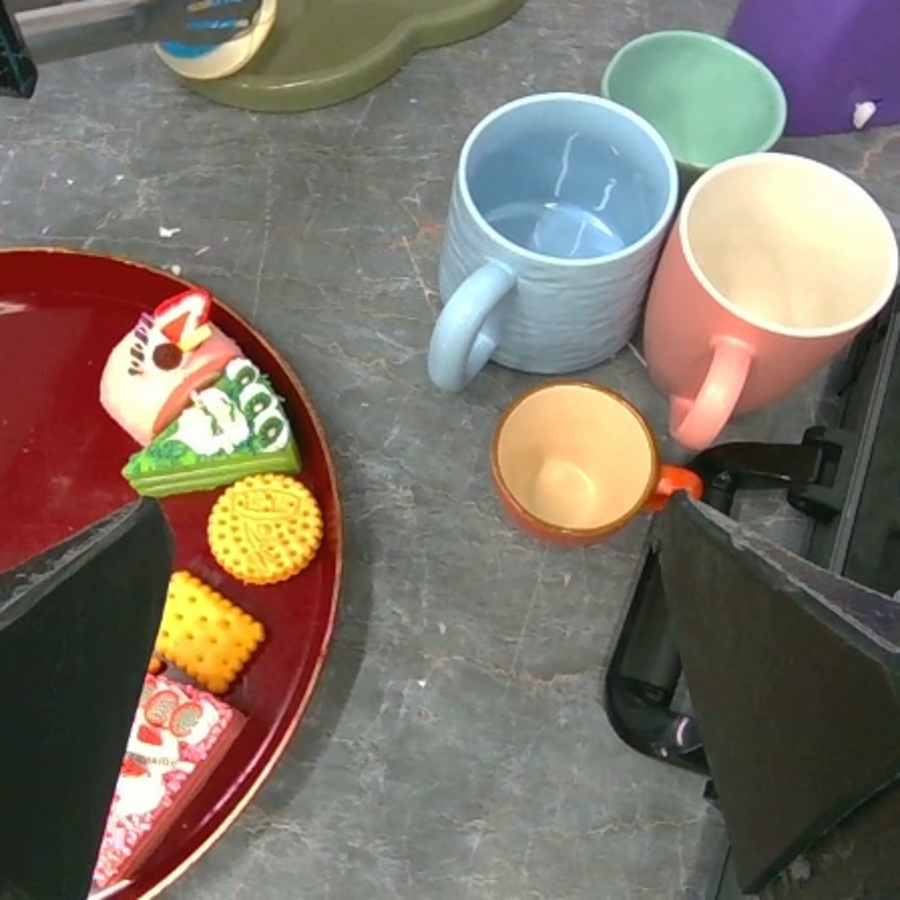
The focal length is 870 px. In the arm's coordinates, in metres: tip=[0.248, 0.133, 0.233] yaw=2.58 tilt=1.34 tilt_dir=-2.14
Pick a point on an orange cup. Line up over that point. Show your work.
Orange cup: at (583, 477)
Going straight down, the gripper lands at: (415, 702)
Gap right in the image ≈ 0.068 m
Gap up in the image ≈ 0.080 m
Image right, in the arm's axes = (cos(yaw), sin(yaw)) = (cos(2.58), sin(2.58)) = (-0.846, 0.533)
Image up, in the arm's axes = (-sin(yaw), cos(yaw)) = (-0.533, -0.846)
Move = gap right · image right + gap up · image up = 0.068 · (-0.846, 0.533) + 0.080 · (-0.533, -0.846) = (-0.100, -0.031) m
Target = tip + move = (0.248, 0.133) + (-0.100, -0.031) = (0.148, 0.102) m
Distance to move = √((-0.100)² + (-0.031)²) = 0.105 m
Lined up to begin with (within 0.02 m)? 0.105 ≥ 0.02, so no
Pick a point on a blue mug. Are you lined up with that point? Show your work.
Blue mug: at (565, 195)
Going straight down, the gripper lands at: (415, 702)
Gap right in the image ≈ 0.070 m
Gap up in the image ≈ 0.220 m
Image right, in the arm's axes = (cos(yaw), sin(yaw)) = (cos(2.58), sin(2.58)) = (-0.846, 0.533)
Image up, in the arm's axes = (-sin(yaw), cos(yaw)) = (-0.533, -0.846)
Move = gap right · image right + gap up · image up = 0.070 · (-0.846, 0.533) + 0.220 · (-0.533, -0.846) = (-0.176, -0.149) m
Target = tip + move = (0.248, 0.133) + (-0.176, -0.149) = (0.072, -0.016) m
Distance to move = √((-0.176)² + (-0.149)²) = 0.231 m
Lined up (within 0.02 m)? 0.231 ≥ 0.02, so no
